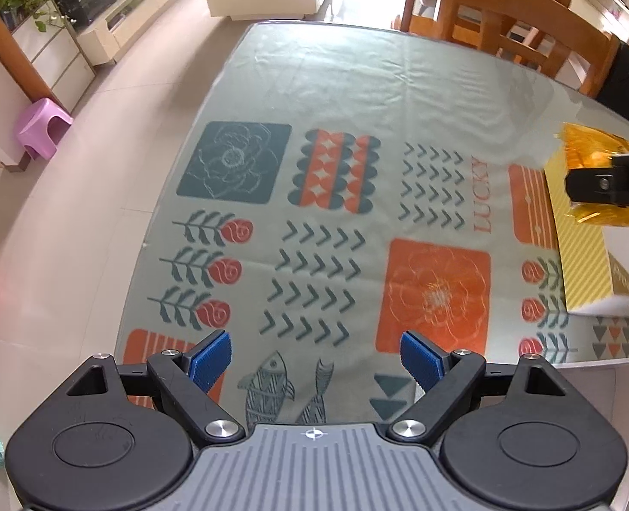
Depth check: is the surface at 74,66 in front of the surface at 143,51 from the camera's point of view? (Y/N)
Y.
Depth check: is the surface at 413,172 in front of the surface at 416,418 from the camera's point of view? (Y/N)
N.
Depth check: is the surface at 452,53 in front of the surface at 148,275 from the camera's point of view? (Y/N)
N.
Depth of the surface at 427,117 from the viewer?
32.7 centimeters.
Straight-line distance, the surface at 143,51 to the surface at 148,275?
212.7 centimeters.
